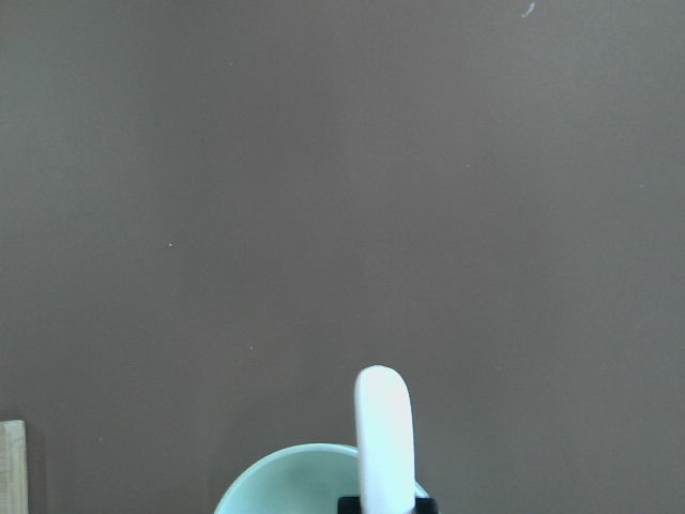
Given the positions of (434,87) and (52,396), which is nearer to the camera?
(434,87)

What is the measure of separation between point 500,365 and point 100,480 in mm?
281

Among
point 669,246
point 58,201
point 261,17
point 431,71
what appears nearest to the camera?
point 669,246

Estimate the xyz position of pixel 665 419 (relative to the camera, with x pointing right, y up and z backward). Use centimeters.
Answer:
(16.5, -8.4, -25.3)

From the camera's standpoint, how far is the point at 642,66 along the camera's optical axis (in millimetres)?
279

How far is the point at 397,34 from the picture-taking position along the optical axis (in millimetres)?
324

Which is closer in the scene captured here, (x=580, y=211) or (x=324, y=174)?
(x=580, y=211)

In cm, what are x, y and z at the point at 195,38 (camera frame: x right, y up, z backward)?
(-11.1, 16.3, -37.0)

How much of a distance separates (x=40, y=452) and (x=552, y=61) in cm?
43.6

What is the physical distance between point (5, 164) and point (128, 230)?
14.1 cm

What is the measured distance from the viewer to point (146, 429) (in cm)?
33.7

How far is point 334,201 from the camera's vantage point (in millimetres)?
321

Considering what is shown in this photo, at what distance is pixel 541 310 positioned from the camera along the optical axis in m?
0.28

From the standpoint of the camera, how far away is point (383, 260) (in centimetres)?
30.6

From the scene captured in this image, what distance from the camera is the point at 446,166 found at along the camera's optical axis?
30.3 centimetres

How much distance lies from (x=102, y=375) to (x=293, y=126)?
22.2cm

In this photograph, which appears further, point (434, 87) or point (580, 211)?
point (434, 87)

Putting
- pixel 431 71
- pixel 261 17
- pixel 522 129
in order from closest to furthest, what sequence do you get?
pixel 522 129, pixel 431 71, pixel 261 17

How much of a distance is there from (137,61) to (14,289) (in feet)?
0.66

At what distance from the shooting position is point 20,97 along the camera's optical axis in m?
0.41

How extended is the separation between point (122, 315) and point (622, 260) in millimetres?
324

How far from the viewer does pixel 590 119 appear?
283 mm

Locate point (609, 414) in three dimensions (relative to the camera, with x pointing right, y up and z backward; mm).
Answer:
(140, -84, -261)
